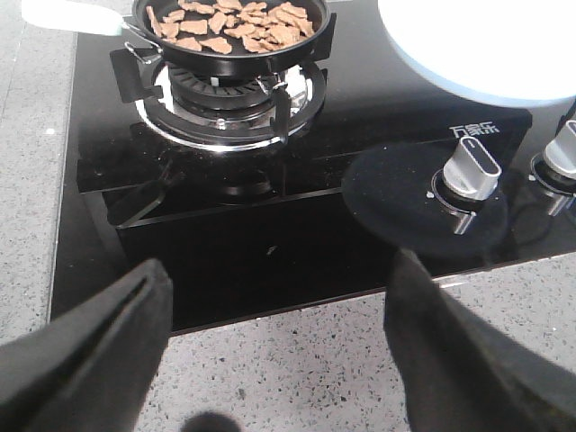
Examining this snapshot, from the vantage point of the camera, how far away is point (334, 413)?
0.820 feet

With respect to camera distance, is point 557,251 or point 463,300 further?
point 557,251

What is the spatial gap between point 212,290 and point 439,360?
22.5 centimetres

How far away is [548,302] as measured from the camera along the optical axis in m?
0.30

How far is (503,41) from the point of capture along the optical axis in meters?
0.33

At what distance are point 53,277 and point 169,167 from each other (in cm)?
12.1

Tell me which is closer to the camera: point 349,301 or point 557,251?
point 349,301

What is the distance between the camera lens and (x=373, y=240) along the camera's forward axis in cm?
32.8

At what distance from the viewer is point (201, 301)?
0.951 ft

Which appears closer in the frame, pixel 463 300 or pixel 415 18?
pixel 463 300

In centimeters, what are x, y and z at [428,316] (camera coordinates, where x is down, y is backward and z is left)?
(2.5, -9.3, -2.9)

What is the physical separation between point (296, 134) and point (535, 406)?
35.2 cm

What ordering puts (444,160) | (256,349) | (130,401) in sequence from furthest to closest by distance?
(444,160) → (256,349) → (130,401)

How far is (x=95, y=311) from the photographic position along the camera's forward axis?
8.2 centimetres

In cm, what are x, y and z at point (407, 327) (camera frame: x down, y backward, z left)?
(3.0, -10.3, -2.7)

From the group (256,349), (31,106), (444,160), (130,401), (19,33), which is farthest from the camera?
(19,33)

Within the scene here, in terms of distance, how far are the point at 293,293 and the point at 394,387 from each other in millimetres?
83

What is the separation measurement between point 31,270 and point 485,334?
0.31 metres

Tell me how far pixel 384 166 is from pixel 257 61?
0.457 feet

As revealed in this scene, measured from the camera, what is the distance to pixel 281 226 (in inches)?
13.14

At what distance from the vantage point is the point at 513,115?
0.43 metres

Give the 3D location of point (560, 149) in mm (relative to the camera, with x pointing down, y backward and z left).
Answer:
(-38, -370, -226)

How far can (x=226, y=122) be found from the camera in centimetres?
38.9
